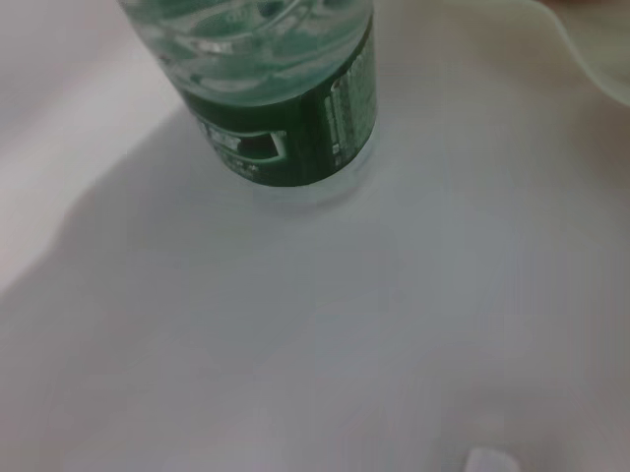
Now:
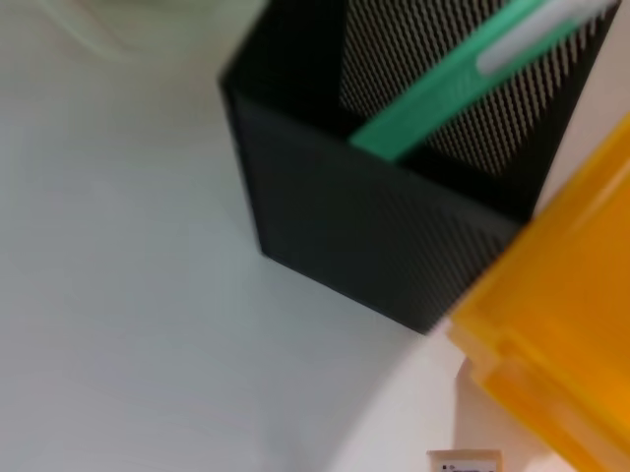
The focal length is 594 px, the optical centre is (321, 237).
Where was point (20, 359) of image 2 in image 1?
[403, 393]
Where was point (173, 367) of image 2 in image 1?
[572, 449]
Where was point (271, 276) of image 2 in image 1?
out of view
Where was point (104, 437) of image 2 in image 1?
out of view
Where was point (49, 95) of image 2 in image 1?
[454, 101]
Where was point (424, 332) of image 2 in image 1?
out of view
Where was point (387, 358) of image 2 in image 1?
out of view
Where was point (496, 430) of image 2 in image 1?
out of view
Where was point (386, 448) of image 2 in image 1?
out of view
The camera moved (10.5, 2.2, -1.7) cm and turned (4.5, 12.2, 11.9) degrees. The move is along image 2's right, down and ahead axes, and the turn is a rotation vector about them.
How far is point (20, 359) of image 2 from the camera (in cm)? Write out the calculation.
Same point in image 1: (403, 393)
Lens distortion: small
With the camera's turn undone = (403, 393) rotated by (-4.5, -12.2, -11.9) degrees = (313, 434)
Shift in x = 313 - 20 = 293 px
Pixels from centre = 313 - 321 = -8 px
Depth = (focal length * move right - pixels from centre * move ahead) / shift = (594 * 10.5 - (-8) * (-1.7)) / 293 = (6237 - 13.6) / 293 = 6223.4 / 293 = 21.2 cm
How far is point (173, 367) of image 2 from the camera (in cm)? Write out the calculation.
Same point in image 1: (572, 449)
Lens distortion: small
With the camera's turn undone = (572, 449) rotated by (-4.5, -12.2, -11.9) degrees = (479, 444)
Shift in x = 479 - 173 = 306 px
Pixels from centre = 479 - 321 = 158 px
Depth = (focal length * move right - pixels from centre * move ahead) / shift = (594 * 10.5 - 158 * (-1.7)) / 306 = (6237 - (-268.6)) / 306 = 6505.6 / 306 = 21.3 cm
